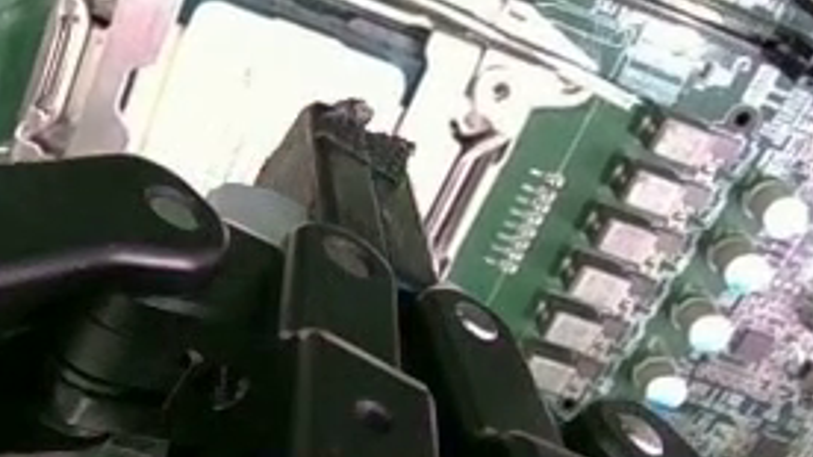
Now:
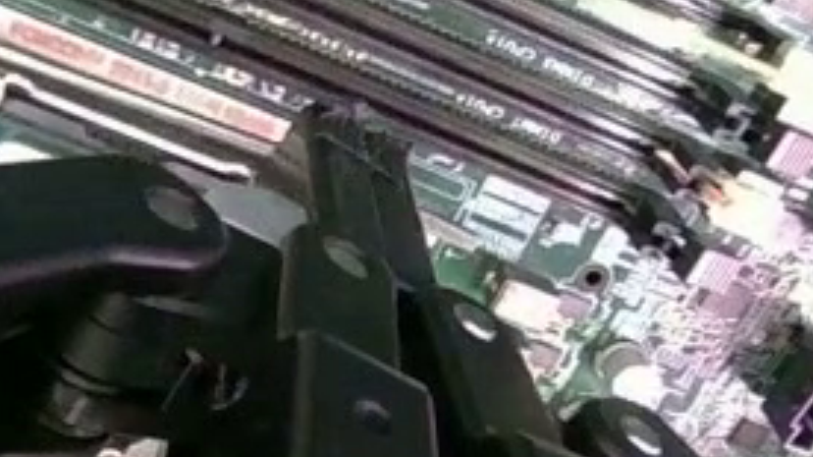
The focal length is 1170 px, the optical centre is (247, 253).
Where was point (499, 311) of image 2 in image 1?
[655, 154]
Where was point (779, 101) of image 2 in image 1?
out of view
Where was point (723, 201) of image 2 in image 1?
out of view
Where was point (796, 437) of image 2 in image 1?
out of view
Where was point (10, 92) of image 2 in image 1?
out of view
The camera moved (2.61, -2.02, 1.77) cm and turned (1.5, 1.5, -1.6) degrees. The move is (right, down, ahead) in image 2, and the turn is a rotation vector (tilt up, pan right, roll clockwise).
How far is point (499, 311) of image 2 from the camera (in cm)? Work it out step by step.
In image 1: (655, 154)
Lens distortion: small
With the camera's turn undone = (655, 154) rotated by (-1.5, -1.5, 1.6) degrees = (622, 196)
Disparity in x = 622 - 499 = 123 px
Pixels from centre = 622 - 247 = 375 px
Depth = (focal length * move right - pixels from centre * move ahead) / disparity = (1170 * 2.61 - 375 * 1.77) / 123 = (3053.7 - 663.75) / 123 = 2389.95 / 123 = 19.4 cm
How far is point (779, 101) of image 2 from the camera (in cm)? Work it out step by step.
In image 1: out of view, so can't triangulate
Depth: about 16.3 cm
